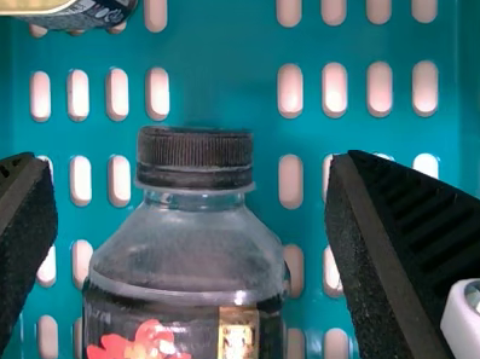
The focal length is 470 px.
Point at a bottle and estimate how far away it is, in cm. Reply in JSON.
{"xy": [183, 290], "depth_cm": 13.6}
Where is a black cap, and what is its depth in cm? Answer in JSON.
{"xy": [178, 157], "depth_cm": 14.5}
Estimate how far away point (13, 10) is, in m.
0.16
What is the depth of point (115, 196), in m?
0.21
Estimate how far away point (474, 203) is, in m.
0.09
